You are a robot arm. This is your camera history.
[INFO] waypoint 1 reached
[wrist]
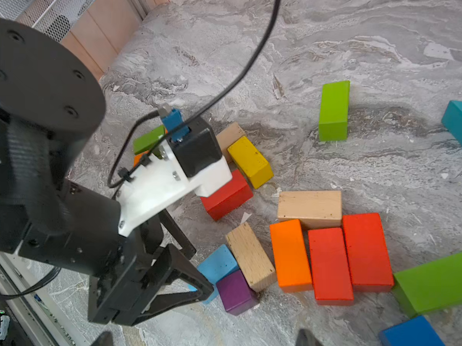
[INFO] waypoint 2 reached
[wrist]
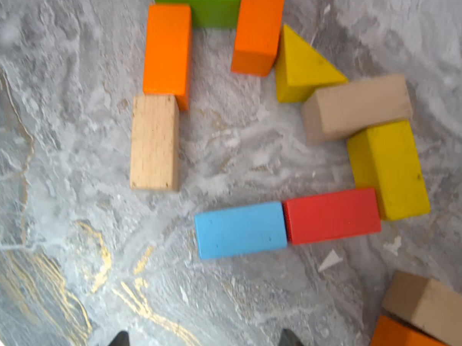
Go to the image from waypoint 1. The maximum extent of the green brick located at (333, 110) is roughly 68 mm.
